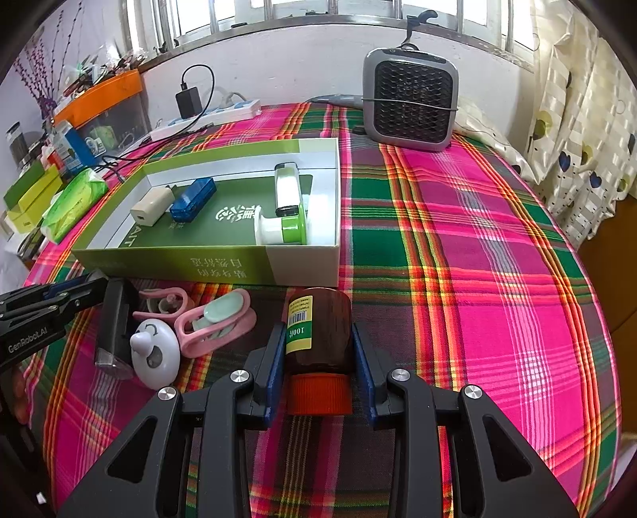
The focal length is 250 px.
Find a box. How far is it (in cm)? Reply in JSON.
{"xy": [213, 249], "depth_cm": 12.6}
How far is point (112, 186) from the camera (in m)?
0.29
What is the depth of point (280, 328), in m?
0.11
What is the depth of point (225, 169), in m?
0.24
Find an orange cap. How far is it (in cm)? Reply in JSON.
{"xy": [317, 393], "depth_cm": 8.9}
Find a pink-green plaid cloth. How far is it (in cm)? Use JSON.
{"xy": [461, 277], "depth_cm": 14.7}
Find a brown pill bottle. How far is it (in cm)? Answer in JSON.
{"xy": [319, 349], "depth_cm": 9.4}
